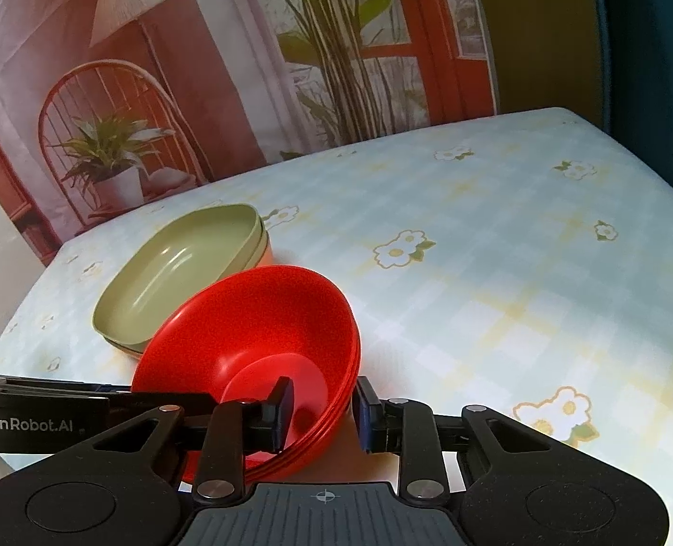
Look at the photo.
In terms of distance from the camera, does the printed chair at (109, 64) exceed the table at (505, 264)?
Yes
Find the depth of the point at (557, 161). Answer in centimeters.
30.5 centimeters
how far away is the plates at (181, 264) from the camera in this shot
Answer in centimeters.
31.2 centimeters
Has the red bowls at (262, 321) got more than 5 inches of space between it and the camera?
Yes
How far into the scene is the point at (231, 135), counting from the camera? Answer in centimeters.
56.5 centimeters
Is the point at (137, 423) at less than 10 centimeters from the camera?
Yes
